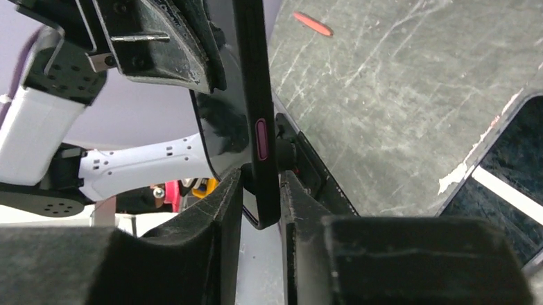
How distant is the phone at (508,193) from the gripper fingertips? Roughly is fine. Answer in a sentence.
From the end effector fingertips to the phone at (508,193) it is 21 centimetres.
